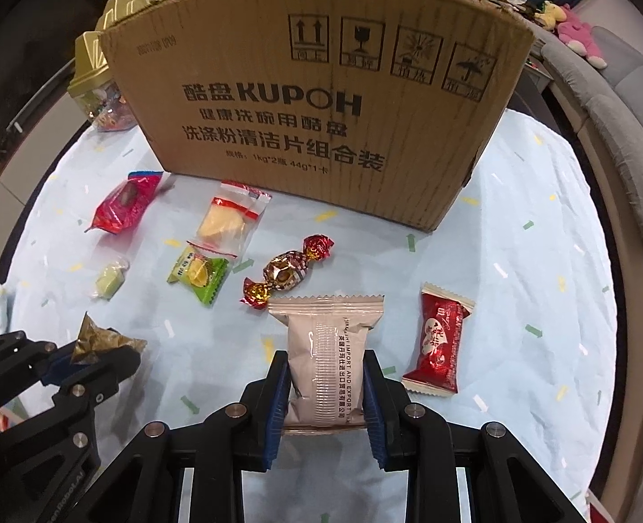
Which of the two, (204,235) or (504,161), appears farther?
(504,161)

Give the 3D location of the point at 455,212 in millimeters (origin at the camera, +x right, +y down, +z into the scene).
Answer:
(104, -39, 195)

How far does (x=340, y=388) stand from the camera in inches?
3.68

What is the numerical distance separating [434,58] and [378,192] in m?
0.094

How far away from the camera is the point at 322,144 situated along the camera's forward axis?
144 millimetres

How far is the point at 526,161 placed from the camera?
22.6 centimetres

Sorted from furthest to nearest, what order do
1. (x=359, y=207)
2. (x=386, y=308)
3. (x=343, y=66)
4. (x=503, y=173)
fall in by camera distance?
(x=503, y=173) > (x=359, y=207) > (x=386, y=308) > (x=343, y=66)

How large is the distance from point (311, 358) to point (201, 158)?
0.166 meters

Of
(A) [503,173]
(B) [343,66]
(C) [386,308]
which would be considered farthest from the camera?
(A) [503,173]

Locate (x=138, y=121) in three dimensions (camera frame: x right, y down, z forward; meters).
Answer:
(-0.138, -0.110, 0.157)

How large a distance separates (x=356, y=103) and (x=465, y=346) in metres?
0.152

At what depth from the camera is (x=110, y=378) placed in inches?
3.94

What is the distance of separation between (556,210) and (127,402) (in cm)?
40.1

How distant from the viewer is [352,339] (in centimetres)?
10.5

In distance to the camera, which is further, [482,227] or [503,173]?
[503,173]

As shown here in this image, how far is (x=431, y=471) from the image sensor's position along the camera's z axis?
0.049m

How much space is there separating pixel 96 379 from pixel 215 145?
15.8cm

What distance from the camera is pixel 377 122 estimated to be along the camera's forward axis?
4.70 inches

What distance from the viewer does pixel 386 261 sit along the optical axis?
7.04 inches

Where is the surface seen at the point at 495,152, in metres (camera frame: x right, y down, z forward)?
(0.176, -0.116, 0.228)

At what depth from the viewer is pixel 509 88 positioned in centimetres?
7.5

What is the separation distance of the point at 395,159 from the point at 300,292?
9.6 centimetres

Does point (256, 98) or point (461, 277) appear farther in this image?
point (461, 277)
